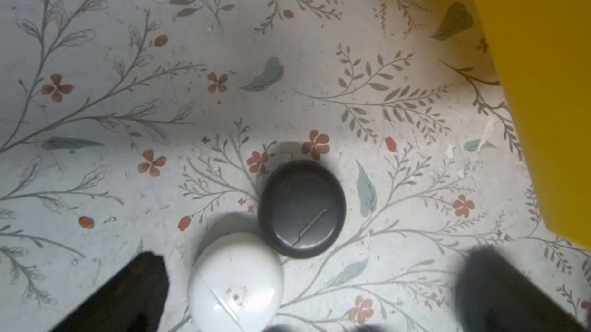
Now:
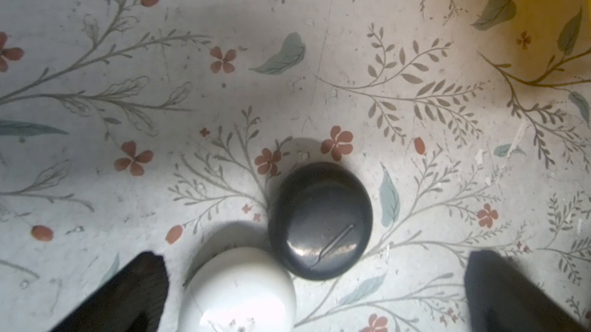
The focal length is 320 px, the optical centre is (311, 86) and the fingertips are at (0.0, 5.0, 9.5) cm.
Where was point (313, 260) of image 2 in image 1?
[294, 239]
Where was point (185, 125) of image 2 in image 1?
[190, 135]
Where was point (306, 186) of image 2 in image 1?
[285, 178]
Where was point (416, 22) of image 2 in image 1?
[379, 39]
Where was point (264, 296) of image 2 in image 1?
[254, 270]
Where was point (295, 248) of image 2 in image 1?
[278, 230]
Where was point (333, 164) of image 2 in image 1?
[312, 161]
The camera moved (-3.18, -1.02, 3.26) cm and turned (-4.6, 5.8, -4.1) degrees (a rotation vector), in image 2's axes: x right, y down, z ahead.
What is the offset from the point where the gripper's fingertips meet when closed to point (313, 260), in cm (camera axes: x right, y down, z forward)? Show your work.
Match in image 1: (294, 239)
Lens distortion: small
With the camera's turn undone = (294, 239) rotated by (4.6, -5.8, 4.1) degrees = (253, 207)
Parallax in x = 253 − 313 = -60 px
Pixels from centre = 253 − 311 = -58 px
Depth = (focal length × move right − pixels from centre × move ahead) ÷ parallax = (320 × (-3.18) − (-58) × 3.26) ÷ (-60) = (-1017.6 − (-189.08)) ÷ (-60) = -828.52 ÷ (-60) = 13.8 cm
Right of the camera ≈ 0.1 cm
Down from the camera ≈ 7.0 cm
Offset = (right, down, depth) − fingertips = (0.1, 7.0, 13.8) − (0.0, 5.0, 9.5) = (0.1, 2.0, 4.3) cm
Would closing now pinch that exact spot? no
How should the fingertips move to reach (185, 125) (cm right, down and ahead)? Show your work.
Match in image 1: (190, 135)
Lens distortion: small
With the camera's turn undone = (190, 135) rotated by (4.6, -5.8, 4.1) degrees = (150, 100)
Parallax in x = 150 − 185 = -35 px
Pixels from centre = 150 − 311 = -161 px
Depth = (focal length × move right − pixels from centre × move ahead) ÷ parallax = (320 × (-3.18) − (-161) × 3.26) ÷ (-35) = (-1017.6 − (-524.86)) ÷ (-35) = -492.74 ÷ (-35) = 14.1 cm
Right of the camera = (x − centre x) × depth ÷ focal length = (185 − 311) × 14.1 ÷ 320 = -5.6 cm
Down from the camera = (y − centre y) × depth ÷ focal length = (125 − 86) × 14.1 ÷ 320 = 1.7 cm
Offset = (right, down, depth) − fingertips = (-5.6, 1.7, 14.1) − (0.0, 5.0, 9.5) = (-5.6, -3.3, 4.6) cm
Would closing now pinch that exact spot? no
